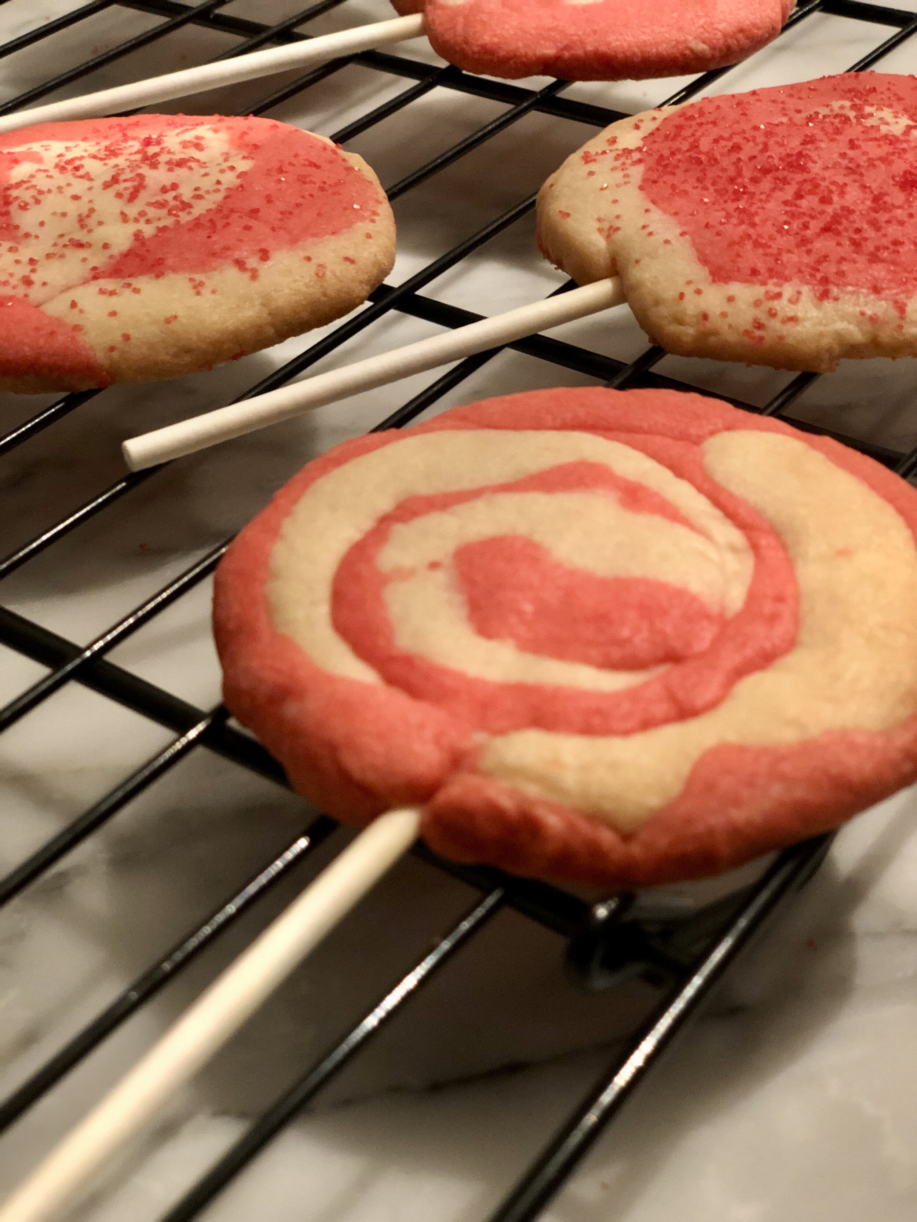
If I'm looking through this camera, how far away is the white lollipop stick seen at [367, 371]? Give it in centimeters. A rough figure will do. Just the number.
35
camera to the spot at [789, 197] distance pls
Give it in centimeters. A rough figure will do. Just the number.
39
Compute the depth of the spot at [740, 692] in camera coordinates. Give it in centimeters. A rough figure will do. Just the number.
30
